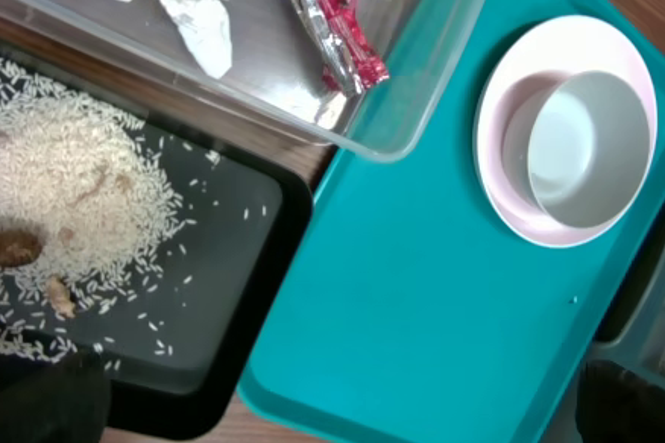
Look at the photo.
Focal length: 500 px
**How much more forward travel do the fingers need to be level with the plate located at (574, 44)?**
34.0 cm

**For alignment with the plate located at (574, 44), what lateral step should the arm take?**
18.4 cm right

